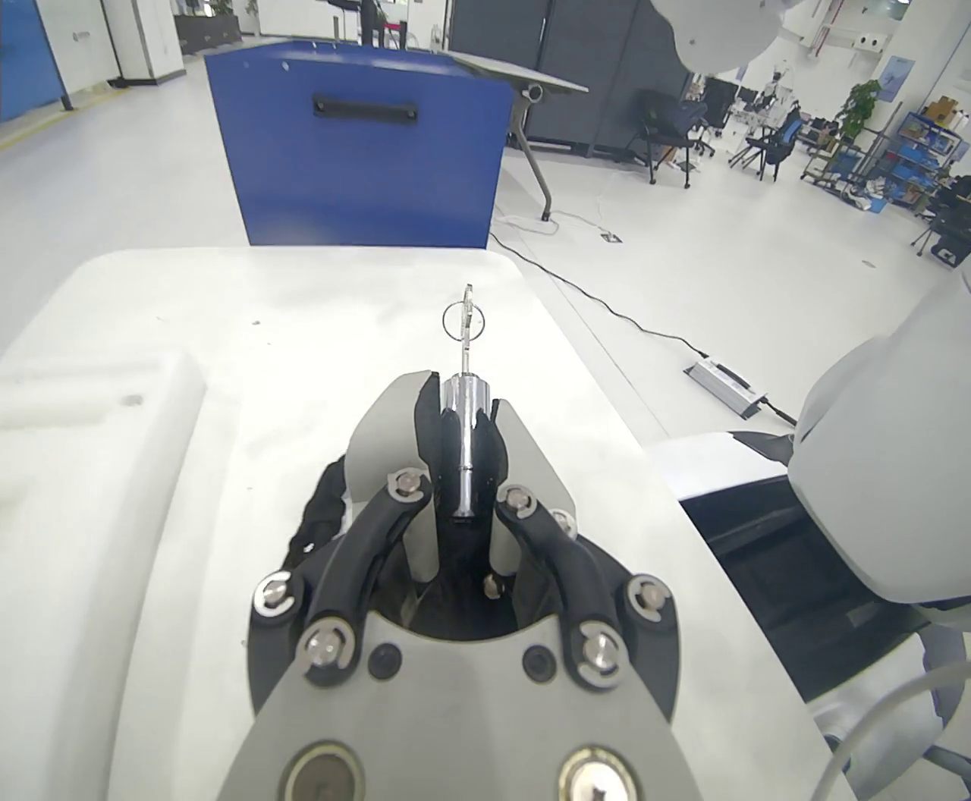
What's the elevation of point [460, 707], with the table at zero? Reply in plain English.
Its height is 7 inches.
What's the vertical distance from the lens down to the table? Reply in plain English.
It's 10 inches up.
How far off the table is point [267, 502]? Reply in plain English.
It's 0 inches up.
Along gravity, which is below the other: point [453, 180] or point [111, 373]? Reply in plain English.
Point [111, 373] is lower.
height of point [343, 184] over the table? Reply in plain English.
Its height is 3 inches.
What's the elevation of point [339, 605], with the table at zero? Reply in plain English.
It's 7 inches up.
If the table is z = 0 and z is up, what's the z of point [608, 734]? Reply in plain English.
It's 7 inches up.
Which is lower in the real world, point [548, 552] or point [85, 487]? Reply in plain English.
It's point [85, 487].
